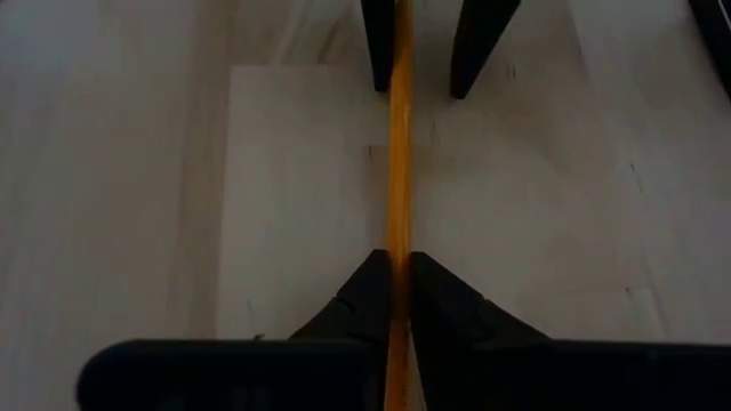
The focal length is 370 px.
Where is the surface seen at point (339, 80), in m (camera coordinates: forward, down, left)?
(0.135, -0.047, 0.010)

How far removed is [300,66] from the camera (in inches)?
5.34

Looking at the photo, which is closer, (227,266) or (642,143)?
(227,266)

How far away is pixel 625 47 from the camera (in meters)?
0.152

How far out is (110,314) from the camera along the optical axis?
0.343 feet

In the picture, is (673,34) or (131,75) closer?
(131,75)

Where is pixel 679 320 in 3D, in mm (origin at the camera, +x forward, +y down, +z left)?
(118, 36, -100)

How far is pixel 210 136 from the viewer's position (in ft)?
0.407

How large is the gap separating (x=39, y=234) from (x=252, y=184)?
0.064 metres

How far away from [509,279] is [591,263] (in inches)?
1.15

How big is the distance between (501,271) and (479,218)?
0.72 inches

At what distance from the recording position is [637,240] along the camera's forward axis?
12.6cm

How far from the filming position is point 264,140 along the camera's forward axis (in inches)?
4.93

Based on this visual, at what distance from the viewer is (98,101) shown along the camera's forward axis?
0.125 m

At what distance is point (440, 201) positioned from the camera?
12.4 cm

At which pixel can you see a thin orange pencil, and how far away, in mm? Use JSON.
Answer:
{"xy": [399, 171], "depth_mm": 117}

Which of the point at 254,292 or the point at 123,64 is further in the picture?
the point at 123,64

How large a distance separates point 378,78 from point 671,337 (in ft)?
0.417
